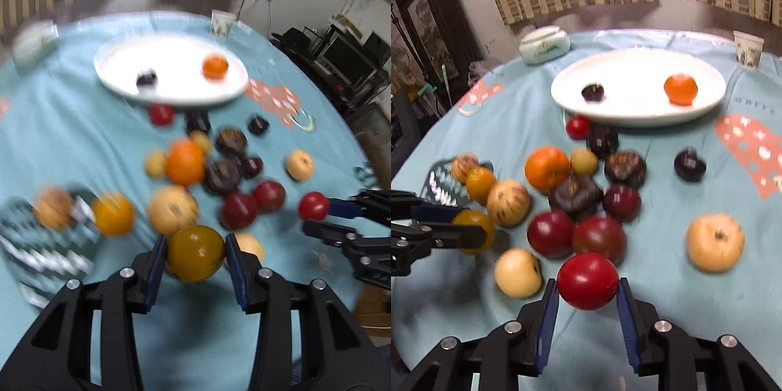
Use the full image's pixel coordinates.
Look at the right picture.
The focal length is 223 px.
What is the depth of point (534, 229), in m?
0.167
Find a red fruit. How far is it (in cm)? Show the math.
Location: (587, 281)
Edges: (560, 267), (614, 294)
Apparent size = √((614 - 560)² + (294 - 267)²) = 60 px
True size ≈ 3.1 cm
Depth = focal length · true size / apparent size = 223 · 3.1 / 60 = 11.5 cm
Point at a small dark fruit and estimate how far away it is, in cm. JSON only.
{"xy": [592, 92], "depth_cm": 26.1}
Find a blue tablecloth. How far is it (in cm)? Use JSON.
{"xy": [773, 282], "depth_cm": 13.1}
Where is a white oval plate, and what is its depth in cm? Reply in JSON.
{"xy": [628, 117], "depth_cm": 20.5}
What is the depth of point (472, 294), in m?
0.182
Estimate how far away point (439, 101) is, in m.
1.366
